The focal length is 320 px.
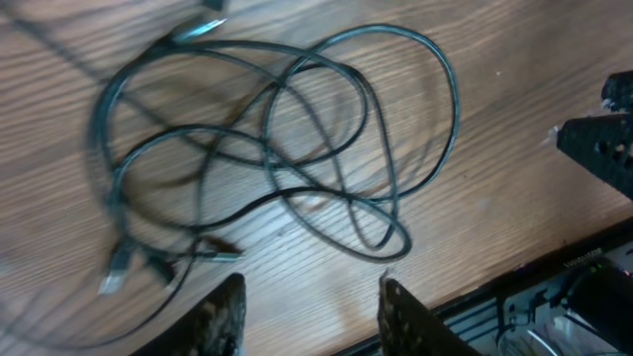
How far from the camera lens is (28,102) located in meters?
0.190

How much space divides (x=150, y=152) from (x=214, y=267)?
107 mm

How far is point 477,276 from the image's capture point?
13.69 inches

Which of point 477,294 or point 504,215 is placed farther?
point 477,294

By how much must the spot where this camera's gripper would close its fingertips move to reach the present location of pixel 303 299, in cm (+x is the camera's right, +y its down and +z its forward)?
(-1.3, 8.0, 20.7)

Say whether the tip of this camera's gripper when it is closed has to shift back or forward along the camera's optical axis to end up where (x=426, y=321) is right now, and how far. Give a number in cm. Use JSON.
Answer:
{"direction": "back", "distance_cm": 2.9}

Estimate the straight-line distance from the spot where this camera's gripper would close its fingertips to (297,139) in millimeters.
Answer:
156

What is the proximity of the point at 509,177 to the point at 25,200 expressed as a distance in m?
0.386

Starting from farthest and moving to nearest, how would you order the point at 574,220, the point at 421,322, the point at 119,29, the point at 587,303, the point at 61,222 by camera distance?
the point at 574,220
the point at 587,303
the point at 61,222
the point at 119,29
the point at 421,322

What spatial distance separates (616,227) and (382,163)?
0.319 m

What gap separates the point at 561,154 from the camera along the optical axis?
0.996ft

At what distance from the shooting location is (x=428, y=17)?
0.223m

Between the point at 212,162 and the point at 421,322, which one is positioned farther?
the point at 212,162

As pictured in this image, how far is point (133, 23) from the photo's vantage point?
186 mm

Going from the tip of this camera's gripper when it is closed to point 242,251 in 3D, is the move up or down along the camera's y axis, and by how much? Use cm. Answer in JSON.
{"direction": "down", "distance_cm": 2.7}

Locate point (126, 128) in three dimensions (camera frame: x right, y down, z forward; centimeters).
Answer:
(-12.4, -3.3, 20.8)

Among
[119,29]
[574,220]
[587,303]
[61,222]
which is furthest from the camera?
[574,220]

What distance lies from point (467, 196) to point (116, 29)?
0.299 metres

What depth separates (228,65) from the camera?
20.7 cm

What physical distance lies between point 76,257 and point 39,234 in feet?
0.093

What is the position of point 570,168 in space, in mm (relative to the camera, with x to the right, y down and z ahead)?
(249, -10, 314)

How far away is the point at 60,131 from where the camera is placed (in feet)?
0.655

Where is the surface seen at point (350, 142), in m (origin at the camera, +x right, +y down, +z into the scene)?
(0.025, -0.028, 0.248)

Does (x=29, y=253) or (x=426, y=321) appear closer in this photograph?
(x=426, y=321)

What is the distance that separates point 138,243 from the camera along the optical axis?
242 millimetres

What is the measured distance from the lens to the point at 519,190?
12.21 inches

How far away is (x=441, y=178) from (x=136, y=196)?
0.244 meters
